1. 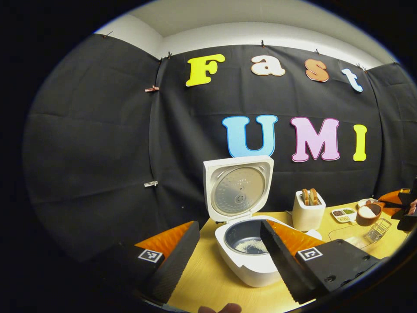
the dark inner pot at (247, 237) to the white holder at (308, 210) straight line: 286 millimetres
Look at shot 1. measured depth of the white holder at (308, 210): 428 millimetres
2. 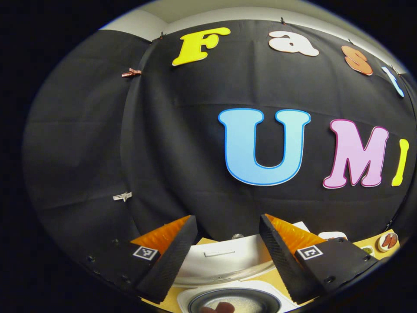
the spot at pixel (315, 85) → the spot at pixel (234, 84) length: 326 millimetres
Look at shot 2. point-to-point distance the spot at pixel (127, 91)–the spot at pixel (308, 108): 859 millimetres
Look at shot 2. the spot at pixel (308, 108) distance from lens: 373 millimetres
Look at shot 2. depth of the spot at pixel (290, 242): 75 millimetres
